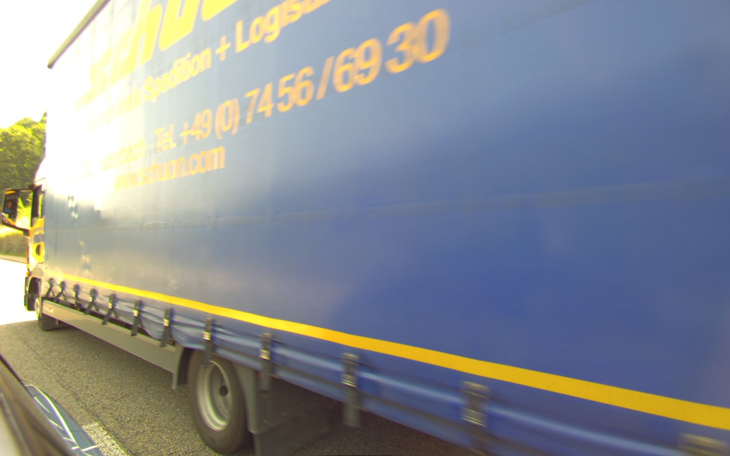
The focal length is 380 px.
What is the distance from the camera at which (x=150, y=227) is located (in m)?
2.96

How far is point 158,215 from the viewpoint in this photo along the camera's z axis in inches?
113

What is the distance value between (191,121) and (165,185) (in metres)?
0.54

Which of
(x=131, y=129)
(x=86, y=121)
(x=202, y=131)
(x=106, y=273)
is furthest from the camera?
(x=86, y=121)

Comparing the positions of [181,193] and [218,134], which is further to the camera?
[181,193]

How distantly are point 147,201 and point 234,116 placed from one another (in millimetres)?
1394

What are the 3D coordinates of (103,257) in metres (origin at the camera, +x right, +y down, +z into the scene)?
(-2.44, 0.29, 3.63)

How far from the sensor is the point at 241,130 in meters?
2.09

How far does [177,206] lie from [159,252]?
1.33 feet

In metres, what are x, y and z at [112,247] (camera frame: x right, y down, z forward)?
(-2.26, 0.18, 3.47)

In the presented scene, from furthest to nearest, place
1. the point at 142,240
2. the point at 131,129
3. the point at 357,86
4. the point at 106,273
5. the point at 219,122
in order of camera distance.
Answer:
the point at 106,273 → the point at 131,129 → the point at 142,240 → the point at 219,122 → the point at 357,86

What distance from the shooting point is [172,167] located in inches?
110

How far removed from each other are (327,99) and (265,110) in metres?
0.48

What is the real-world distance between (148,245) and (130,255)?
15.3 inches

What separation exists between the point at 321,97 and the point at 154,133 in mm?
2039

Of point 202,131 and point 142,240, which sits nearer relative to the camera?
point 202,131

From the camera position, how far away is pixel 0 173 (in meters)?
76.2

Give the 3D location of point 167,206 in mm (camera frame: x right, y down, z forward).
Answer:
(-1428, -145, 2821)

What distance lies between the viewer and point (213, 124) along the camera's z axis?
2.44 metres

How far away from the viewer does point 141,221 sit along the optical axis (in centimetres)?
304

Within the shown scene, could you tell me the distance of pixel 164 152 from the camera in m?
2.86

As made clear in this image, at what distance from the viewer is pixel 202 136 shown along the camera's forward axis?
254 centimetres

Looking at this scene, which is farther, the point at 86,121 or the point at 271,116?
the point at 86,121
